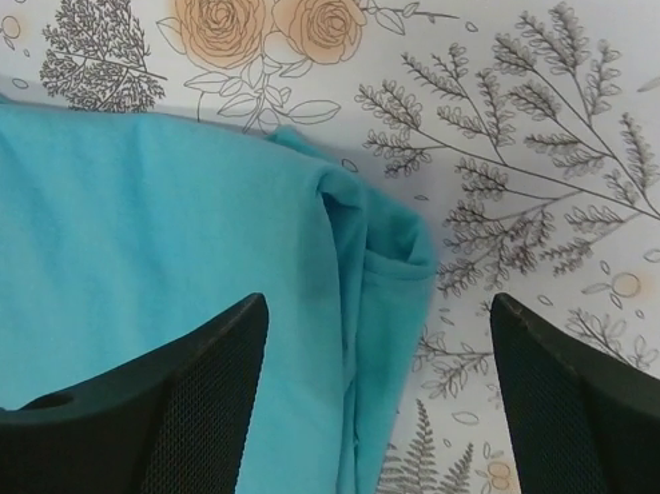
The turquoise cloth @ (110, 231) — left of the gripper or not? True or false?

True.

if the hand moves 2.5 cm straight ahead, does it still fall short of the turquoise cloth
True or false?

True.

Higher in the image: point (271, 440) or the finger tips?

The finger tips.

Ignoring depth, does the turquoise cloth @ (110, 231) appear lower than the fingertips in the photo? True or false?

False.

